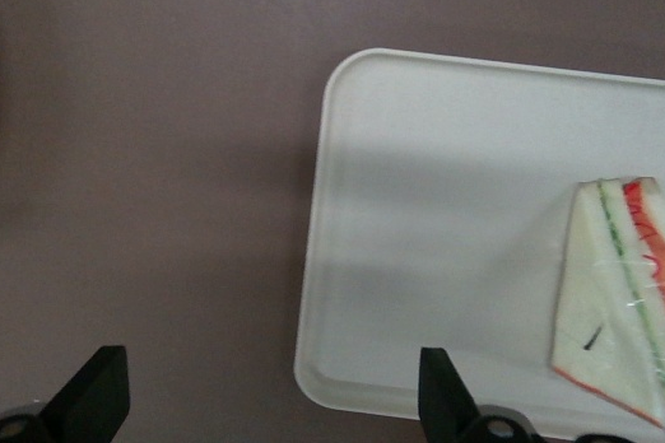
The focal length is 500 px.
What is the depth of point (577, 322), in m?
0.328
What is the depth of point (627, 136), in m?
0.322
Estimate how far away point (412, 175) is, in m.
0.338
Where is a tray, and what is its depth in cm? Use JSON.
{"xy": [454, 159], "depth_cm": 33.3}
